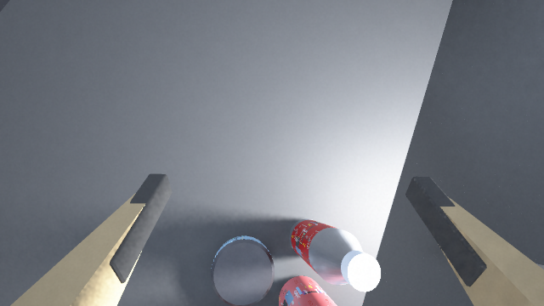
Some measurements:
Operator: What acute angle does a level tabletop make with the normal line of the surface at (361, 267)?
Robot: 90 deg
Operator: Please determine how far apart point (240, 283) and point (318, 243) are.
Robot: 0.133 meters
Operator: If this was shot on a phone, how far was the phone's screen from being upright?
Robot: 77 deg
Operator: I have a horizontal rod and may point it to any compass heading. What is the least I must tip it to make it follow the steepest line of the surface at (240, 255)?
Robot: 0 deg
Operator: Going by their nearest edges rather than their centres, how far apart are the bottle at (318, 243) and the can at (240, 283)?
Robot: 0.034 meters
